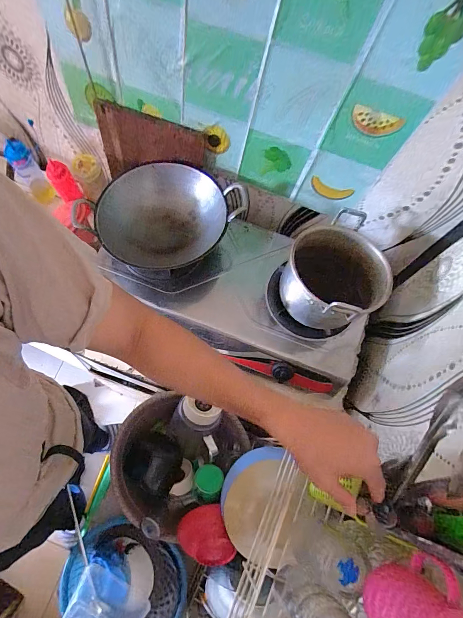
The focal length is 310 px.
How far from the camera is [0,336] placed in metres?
0.217

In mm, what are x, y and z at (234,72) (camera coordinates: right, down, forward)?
(-11, -406, 637)

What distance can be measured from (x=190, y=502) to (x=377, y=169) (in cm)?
83.4

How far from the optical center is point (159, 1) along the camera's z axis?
58.4cm

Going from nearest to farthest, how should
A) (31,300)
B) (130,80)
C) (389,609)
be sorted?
(31,300), (389,609), (130,80)

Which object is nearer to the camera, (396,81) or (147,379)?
(396,81)

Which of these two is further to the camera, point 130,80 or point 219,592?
point 130,80

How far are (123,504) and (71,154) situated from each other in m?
0.977

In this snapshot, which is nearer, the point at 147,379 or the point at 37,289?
the point at 37,289

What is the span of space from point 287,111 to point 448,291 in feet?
1.563

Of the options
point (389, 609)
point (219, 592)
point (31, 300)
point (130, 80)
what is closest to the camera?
point (31, 300)

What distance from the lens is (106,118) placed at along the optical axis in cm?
79.3

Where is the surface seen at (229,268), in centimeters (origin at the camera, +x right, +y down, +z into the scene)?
(-2.4, -8.9, 85.9)

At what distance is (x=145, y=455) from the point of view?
681 millimetres

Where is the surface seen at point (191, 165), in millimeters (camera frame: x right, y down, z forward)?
(-115, -329, 810)

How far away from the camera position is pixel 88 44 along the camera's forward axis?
66.9 centimetres

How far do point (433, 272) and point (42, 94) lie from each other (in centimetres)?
101.4

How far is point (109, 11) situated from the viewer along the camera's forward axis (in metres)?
0.624

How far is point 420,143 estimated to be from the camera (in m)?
0.666

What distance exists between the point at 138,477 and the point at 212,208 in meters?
0.676

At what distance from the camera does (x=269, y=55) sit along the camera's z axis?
0.615 meters

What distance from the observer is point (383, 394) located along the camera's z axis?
2.449 ft

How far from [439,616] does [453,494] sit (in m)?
0.117
